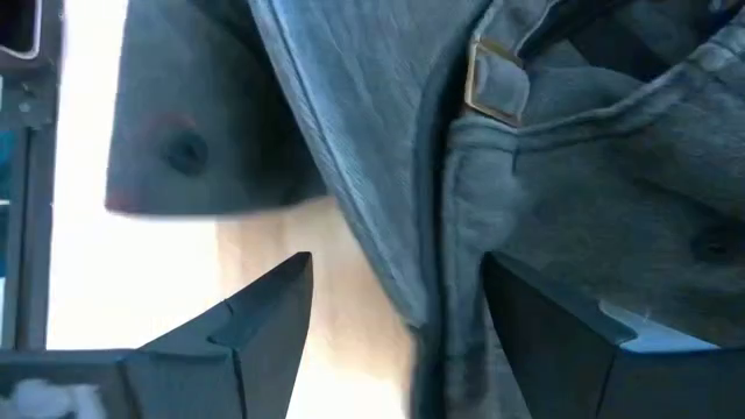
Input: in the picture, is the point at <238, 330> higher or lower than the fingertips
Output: In the picture, the point at <238, 330> appears lower than the fingertips.
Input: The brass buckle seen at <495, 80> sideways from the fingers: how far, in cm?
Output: Maybe 2.4 centimetres to the right.
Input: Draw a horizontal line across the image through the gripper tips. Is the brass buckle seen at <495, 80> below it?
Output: No.
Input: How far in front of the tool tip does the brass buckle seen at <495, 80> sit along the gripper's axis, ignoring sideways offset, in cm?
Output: Roughly 1.4 centimetres.
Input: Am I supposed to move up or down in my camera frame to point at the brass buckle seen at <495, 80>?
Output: I'd say up.
